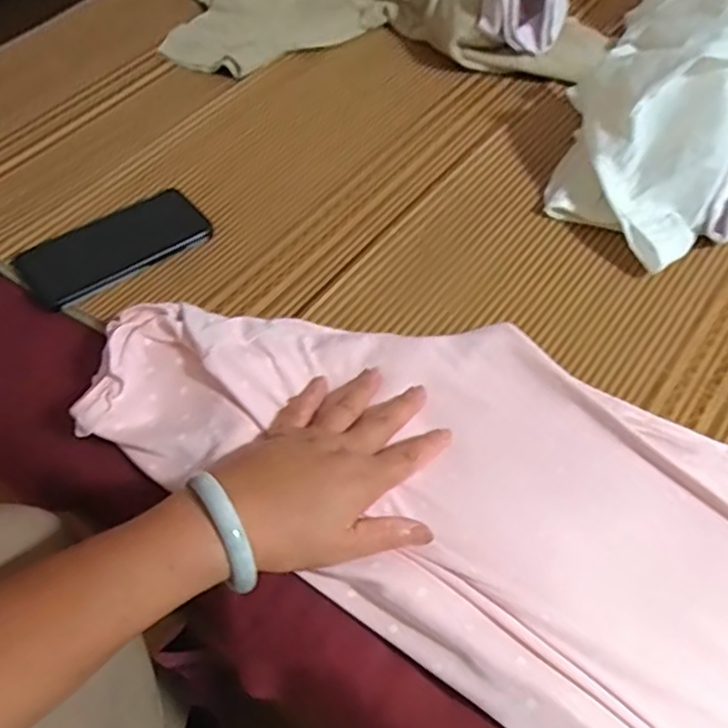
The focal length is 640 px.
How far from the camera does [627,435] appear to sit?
44.7 cm

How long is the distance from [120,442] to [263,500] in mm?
138

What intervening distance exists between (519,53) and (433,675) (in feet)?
2.04

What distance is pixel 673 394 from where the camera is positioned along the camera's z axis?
486 mm

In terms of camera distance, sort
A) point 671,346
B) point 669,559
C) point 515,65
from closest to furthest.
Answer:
point 669,559
point 671,346
point 515,65

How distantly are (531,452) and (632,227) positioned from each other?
231mm

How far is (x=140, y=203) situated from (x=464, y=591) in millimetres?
447

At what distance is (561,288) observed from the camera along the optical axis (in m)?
0.56

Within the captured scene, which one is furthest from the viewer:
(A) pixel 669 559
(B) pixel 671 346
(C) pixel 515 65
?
(C) pixel 515 65

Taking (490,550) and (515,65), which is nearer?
(490,550)

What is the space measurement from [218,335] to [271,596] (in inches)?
7.24

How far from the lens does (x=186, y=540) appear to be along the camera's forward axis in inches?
13.34

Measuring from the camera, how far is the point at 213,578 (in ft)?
1.14

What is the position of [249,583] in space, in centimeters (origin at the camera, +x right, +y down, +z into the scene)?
(-6.5, 12.4, 35.2)

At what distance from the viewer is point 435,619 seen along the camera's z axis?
37.1 cm

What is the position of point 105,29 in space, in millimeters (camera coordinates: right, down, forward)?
(-319, -410, 802)

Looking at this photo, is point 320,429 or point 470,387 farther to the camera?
point 470,387

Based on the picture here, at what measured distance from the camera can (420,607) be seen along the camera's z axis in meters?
0.37

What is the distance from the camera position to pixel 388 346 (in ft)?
1.58

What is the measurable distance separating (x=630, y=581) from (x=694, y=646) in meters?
0.05

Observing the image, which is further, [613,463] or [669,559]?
[613,463]

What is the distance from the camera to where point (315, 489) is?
377mm

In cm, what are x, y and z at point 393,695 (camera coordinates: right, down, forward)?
(1.7, 19.6, 36.9)
